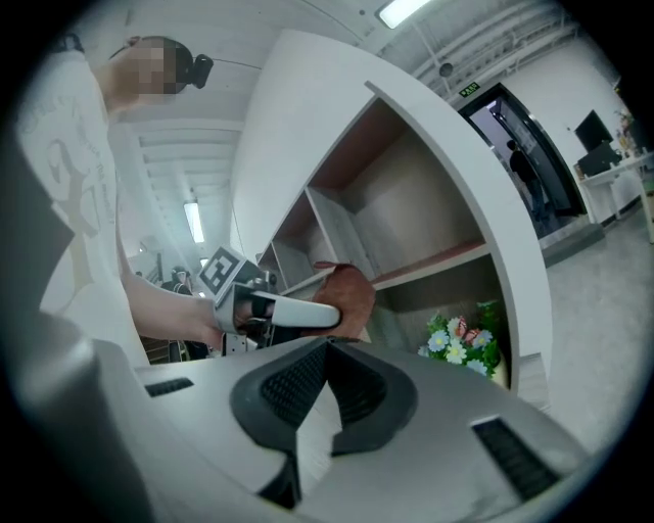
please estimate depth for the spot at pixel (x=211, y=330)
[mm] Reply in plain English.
175 millimetres or so.
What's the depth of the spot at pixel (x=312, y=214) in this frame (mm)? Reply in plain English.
I'd say 512 millimetres.
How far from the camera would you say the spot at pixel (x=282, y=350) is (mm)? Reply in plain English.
It's roughly 82 millimetres from the lens.
